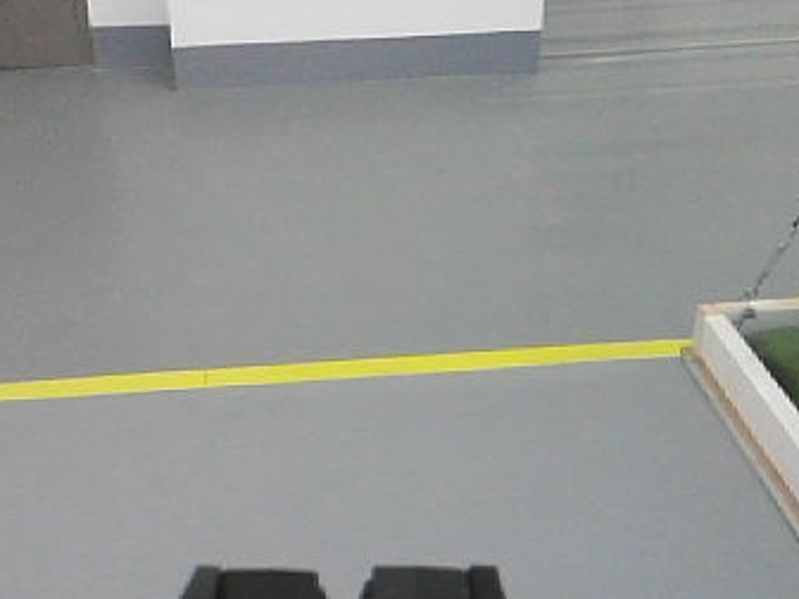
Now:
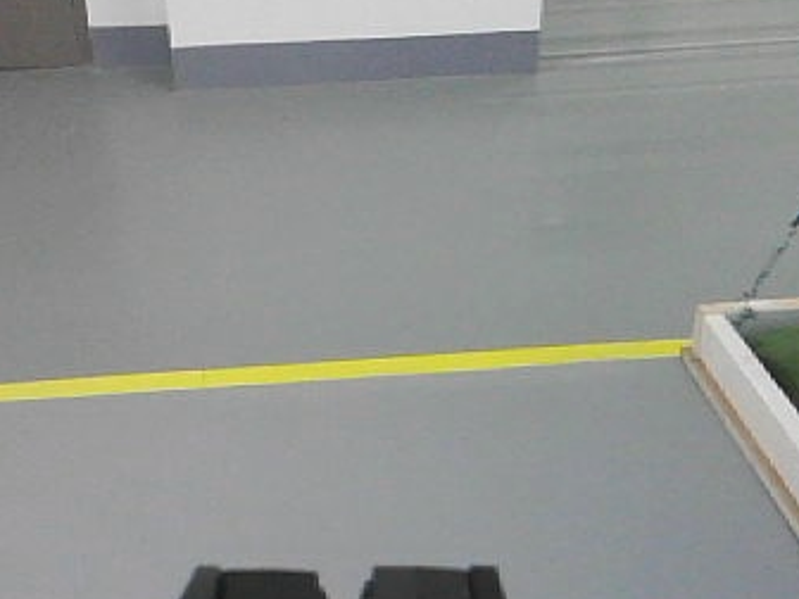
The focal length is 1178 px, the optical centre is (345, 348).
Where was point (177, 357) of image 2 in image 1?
[178, 357]
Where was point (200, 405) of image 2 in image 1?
[201, 404]
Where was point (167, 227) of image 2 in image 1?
[168, 226]
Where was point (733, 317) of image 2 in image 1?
[734, 316]
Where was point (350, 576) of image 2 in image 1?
[350, 576]
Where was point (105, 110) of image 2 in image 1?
[106, 109]
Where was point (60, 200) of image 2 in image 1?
[61, 200]
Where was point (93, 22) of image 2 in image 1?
[95, 22]
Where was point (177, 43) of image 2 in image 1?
[178, 43]
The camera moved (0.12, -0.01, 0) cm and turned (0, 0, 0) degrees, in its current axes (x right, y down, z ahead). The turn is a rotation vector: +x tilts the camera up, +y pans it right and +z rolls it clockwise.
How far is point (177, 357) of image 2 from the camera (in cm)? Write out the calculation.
Same point in image 1: (178, 357)
Lens distortion: small
Corrected for the turn = (178, 357) rotated by (0, 0, 0) degrees = (178, 357)
Shift in x = 178 - 177 = 1 px, too small to triangulate
Estimated depth ≈ 190.9 cm
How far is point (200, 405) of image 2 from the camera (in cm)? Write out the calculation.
Same point in image 1: (201, 404)
Lens distortion: small
Corrected for the turn = (201, 404) rotated by (0, 0, 0) degrees = (201, 404)
Shift in x = 201 - 200 = 1 px, too small to triangulate
Estimated depth ≈ 178.2 cm
